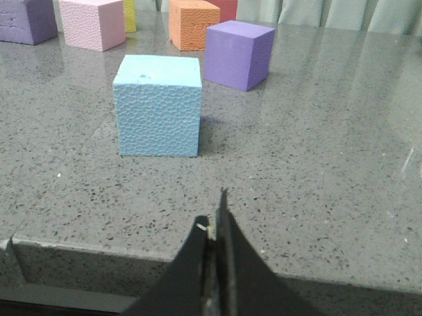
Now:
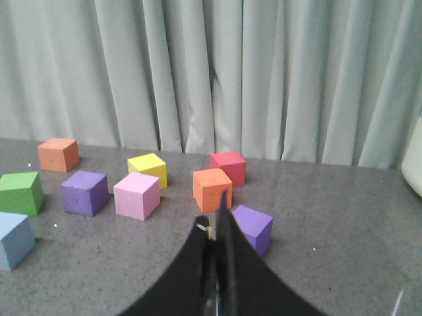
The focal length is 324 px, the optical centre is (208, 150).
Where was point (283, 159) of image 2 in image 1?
[280, 21]
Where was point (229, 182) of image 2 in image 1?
[216, 8]
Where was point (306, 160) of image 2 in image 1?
[307, 23]
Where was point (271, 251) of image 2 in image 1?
[268, 81]
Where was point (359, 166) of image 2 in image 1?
[369, 30]
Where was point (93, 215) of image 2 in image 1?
[34, 44]
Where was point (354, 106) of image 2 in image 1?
out of view
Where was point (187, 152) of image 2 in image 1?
[162, 11]
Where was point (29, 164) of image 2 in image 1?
out of view
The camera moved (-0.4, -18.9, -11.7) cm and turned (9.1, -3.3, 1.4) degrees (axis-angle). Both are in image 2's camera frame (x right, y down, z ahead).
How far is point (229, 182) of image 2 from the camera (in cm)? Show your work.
In image 1: (216, 8)
Lens distortion: small
Without the rotation = (216, 8) rotated by (-9.1, 3.3, -1.4) degrees = (231, 65)
Disparity in y = 65 - 182 = -117 px
Pixels from centre = 65 - 150 = -85 px
Depth = (focal length · move down - pixels from centre · move ahead) / disparity = (324 · (-18.9) - (-85) · (-11.7)) / (-117) = (-6123.6 - 994.5) / (-117) = -7118.1 / (-117) = 60.8 cm
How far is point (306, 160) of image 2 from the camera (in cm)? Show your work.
In image 1: (307, 23)
Lens distortion: small
Without the rotation = (307, 23) rotated by (-9.1, 3.3, -1.4) degrees = (320, 75)
Disparity in y = 75 - 160 = -85 px
Pixels from centre = 75 - 150 = -75 px
Depth = (focal length · move down - pixels from centre · move ahead) / disparity = (324 · (-18.9) - (-75) · (-11.7)) / (-85) = (-6123.6 - 877.5) / (-85) = -7001.1 / (-85) = 82.4 cm
